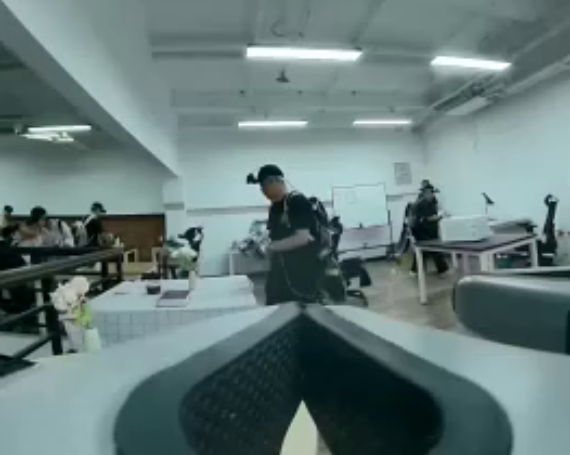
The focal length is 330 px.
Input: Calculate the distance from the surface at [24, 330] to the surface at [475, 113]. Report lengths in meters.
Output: 7.55 m.
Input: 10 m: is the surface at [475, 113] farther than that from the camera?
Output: No.
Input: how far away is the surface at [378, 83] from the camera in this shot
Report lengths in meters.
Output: 5.31 m.
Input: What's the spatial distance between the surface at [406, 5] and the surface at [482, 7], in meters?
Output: 1.12 m.
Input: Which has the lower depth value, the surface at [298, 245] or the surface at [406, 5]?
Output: The surface at [298, 245].
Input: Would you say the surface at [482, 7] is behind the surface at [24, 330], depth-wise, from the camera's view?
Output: Yes.
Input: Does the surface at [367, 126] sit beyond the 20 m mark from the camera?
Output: No.
